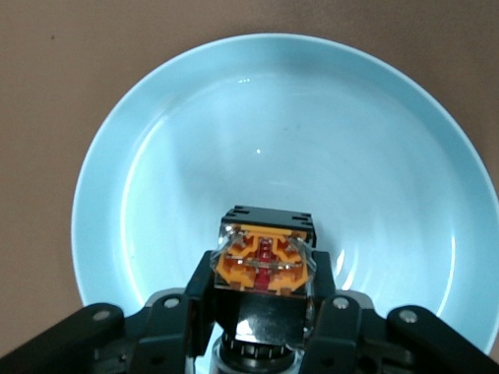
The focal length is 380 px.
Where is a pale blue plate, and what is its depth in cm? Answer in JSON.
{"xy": [289, 122], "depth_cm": 16.8}
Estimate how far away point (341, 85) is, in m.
0.160
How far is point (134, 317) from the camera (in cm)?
11.8
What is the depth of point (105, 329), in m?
0.104
